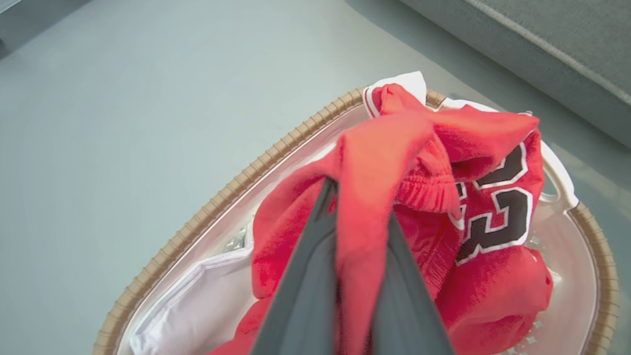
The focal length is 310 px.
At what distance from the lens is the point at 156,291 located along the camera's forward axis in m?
0.196

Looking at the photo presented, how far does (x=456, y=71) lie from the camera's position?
0.402 metres

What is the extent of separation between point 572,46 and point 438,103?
0.585 ft

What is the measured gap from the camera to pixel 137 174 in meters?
0.364

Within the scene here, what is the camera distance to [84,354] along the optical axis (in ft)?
1.022

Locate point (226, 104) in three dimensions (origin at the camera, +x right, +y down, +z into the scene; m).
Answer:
(-0.108, -0.091, 0.390)

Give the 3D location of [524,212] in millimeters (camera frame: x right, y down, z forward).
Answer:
(126, 21, 177)

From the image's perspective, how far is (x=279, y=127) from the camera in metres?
0.379

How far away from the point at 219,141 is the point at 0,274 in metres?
0.257

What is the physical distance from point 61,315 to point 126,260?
0.077m

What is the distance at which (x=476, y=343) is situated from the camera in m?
0.202

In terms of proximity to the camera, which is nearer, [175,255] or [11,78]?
[175,255]

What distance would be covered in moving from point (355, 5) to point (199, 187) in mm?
334

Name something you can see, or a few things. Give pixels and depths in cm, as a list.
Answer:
- white sheet (190, 313): 21.2 cm
- basket (190, 234): 20.1 cm
- red clothing (494, 281): 17.8 cm

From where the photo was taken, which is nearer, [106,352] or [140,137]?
[106,352]

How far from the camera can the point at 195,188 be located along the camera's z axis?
1.175 feet

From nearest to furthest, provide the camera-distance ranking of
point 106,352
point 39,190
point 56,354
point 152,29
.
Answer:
1. point 106,352
2. point 56,354
3. point 39,190
4. point 152,29

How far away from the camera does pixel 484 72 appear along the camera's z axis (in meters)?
0.399
